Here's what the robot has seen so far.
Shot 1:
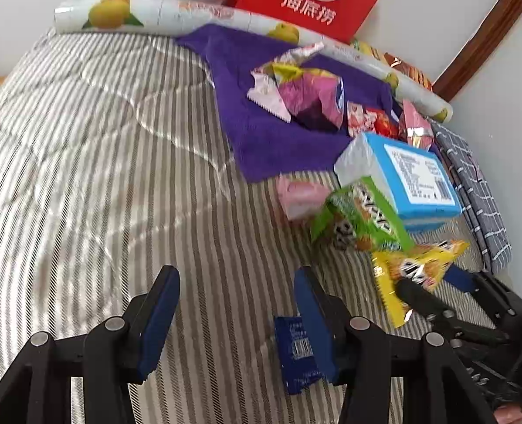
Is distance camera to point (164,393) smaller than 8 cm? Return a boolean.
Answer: False
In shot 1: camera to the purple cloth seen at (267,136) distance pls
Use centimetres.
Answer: 20.7
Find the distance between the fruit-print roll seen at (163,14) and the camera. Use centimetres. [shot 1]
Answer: 25.7
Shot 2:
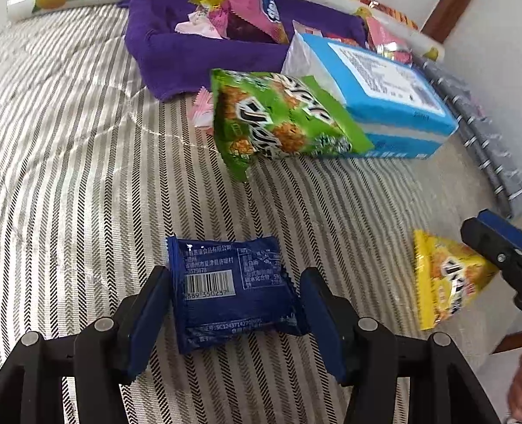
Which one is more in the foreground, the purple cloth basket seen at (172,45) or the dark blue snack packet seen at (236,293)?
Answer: dark blue snack packet
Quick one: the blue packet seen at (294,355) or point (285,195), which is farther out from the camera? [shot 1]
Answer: point (285,195)
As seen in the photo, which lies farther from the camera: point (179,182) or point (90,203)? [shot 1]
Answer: point (179,182)
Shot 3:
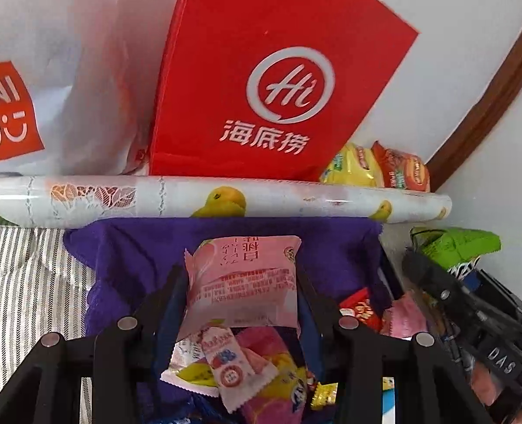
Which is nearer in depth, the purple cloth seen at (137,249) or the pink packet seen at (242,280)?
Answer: pink packet
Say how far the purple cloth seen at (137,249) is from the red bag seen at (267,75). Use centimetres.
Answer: 18.9
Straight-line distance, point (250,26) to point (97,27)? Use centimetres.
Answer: 11.4
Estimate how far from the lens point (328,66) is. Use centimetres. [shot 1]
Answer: 37.9
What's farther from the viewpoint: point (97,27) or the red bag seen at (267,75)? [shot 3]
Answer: red bag seen at (267,75)
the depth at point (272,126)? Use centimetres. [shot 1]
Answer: 20.7
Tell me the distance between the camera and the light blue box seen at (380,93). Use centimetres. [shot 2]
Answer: 15.9
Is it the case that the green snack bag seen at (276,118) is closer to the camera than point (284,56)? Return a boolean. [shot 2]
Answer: True
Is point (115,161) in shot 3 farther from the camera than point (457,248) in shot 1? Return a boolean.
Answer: True
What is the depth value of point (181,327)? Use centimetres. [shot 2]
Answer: 10.2
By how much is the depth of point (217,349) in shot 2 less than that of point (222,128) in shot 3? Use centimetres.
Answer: 13.5
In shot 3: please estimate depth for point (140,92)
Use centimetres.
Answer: 28.5
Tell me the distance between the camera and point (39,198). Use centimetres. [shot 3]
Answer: 16.6
